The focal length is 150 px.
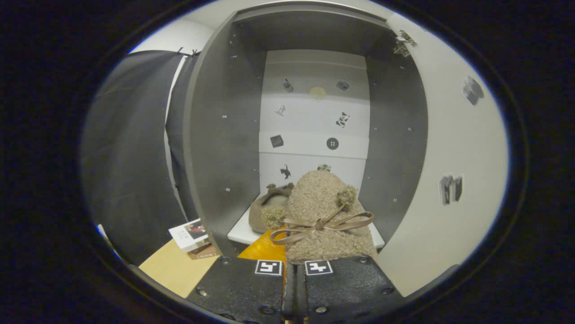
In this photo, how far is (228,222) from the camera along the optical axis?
26.7cm

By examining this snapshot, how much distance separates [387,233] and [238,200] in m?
0.358

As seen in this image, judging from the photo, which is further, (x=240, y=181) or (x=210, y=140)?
(x=240, y=181)

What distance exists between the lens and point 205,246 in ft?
1.367

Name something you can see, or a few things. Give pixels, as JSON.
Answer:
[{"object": "door", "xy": [449, 157]}, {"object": "shoe cabinet", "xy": [224, 135]}, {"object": "fuzzy shoe", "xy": [325, 216]}]

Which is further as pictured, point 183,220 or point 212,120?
point 183,220

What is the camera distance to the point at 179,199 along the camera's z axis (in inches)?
29.53

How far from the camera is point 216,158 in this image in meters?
0.231

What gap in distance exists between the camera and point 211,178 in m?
0.219

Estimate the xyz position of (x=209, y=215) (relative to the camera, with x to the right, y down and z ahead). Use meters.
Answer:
(-0.143, 0.102, 0.205)

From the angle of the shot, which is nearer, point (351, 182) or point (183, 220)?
point (351, 182)

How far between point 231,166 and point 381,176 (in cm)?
36.3

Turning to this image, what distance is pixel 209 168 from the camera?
8.32 inches

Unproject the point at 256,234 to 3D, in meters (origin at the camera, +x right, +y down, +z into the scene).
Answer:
(-0.072, 0.166, 0.256)

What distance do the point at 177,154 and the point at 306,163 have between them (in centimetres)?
80.6

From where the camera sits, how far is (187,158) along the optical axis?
0.542 ft

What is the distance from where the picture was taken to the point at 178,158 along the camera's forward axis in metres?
0.704

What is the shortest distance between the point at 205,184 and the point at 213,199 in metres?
0.040
